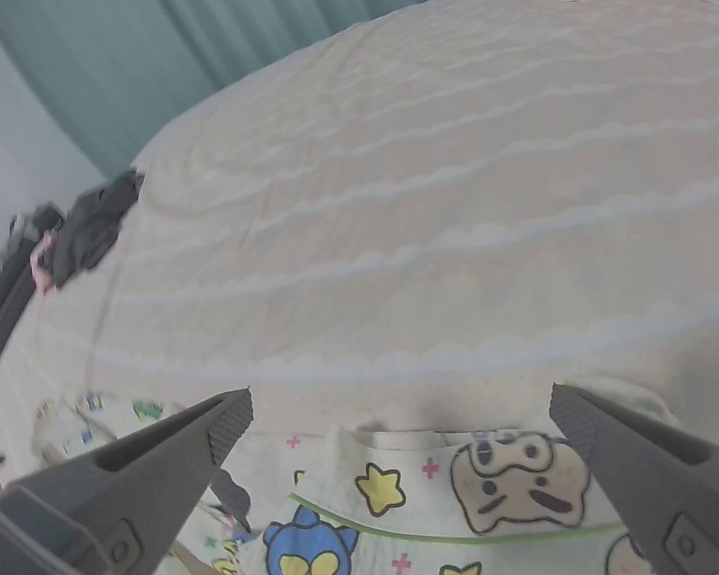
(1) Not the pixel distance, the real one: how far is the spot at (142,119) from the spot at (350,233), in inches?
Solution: 85.3 in
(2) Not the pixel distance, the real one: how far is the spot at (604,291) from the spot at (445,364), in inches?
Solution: 3.7 in
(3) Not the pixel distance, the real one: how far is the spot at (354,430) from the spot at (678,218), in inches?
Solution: 8.8 in
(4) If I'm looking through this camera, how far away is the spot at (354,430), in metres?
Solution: It's roughly 0.165 m from the lens.
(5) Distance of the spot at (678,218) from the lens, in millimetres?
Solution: It's roughly 129 mm from the lens.
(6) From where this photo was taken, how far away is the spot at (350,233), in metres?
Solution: Somewhere near 0.249 m.
